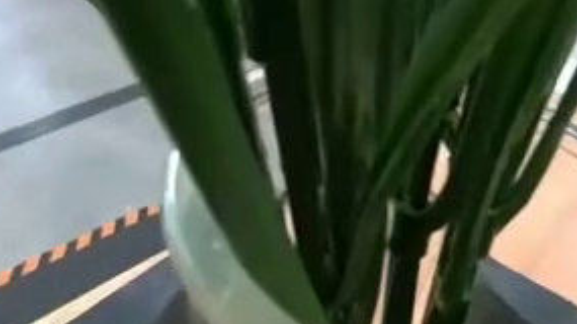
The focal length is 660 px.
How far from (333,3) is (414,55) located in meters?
0.01

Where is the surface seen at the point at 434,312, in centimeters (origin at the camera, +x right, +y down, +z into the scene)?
(2.0, 2.1, 9.1)

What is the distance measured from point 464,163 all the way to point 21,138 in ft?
6.33

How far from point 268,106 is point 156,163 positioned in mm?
1775

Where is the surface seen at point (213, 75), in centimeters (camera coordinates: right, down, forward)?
(-0.7, -0.8, 6.0)

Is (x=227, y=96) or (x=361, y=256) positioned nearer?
(x=227, y=96)

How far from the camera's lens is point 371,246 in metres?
0.08

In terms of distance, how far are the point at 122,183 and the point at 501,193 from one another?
5.658 feet

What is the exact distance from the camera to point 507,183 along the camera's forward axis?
0.264ft

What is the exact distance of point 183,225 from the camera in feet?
0.27

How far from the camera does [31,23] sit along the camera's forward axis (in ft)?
7.63

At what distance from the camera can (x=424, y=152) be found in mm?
78

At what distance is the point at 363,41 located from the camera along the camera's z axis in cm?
7.0

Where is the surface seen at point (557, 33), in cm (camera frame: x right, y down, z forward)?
(2.8, -1.4, 6.9)

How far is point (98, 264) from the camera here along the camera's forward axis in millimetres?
1500

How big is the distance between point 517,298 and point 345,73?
41 mm

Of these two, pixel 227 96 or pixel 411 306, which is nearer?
pixel 227 96

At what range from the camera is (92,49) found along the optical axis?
7.319ft

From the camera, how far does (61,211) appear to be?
1.64 metres
